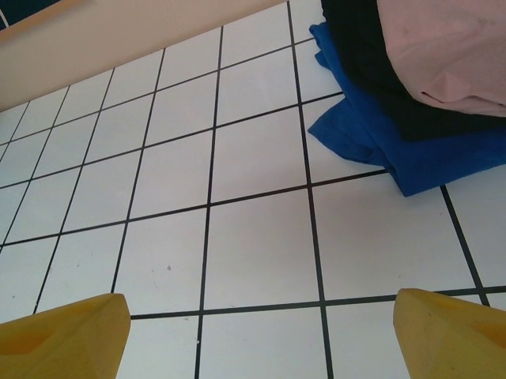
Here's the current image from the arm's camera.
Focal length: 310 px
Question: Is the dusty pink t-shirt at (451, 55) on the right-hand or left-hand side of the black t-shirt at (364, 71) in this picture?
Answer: Right.

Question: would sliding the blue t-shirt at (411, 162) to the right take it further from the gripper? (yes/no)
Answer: Yes.

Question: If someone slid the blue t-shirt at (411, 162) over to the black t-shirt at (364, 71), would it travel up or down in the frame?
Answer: Up.

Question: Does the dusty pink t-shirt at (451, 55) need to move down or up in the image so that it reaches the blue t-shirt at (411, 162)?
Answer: Down.

